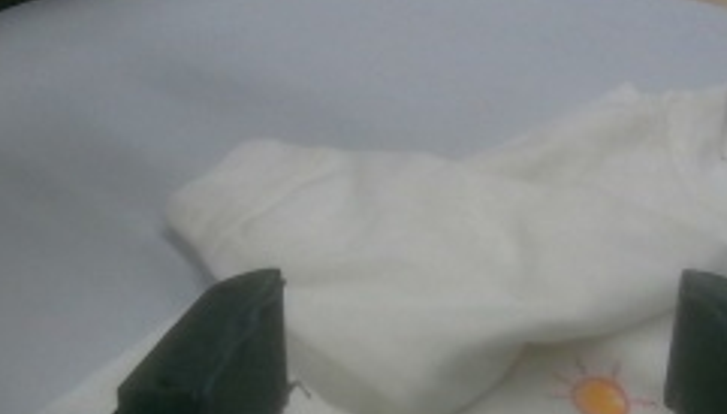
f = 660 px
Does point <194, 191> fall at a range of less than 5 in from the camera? No
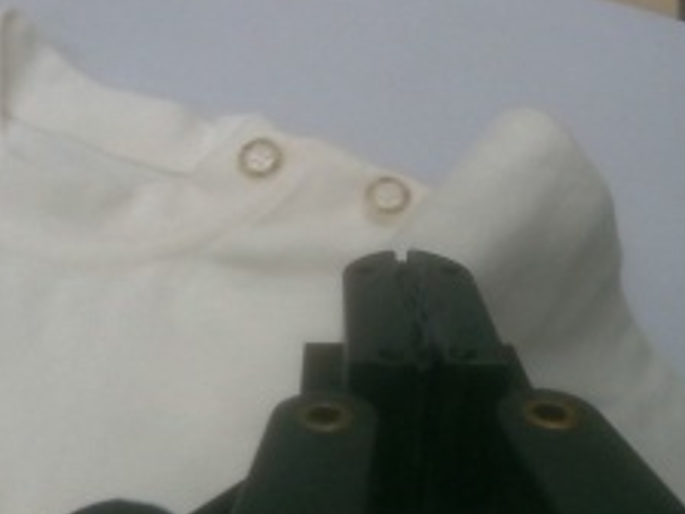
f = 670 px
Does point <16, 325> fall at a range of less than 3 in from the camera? No
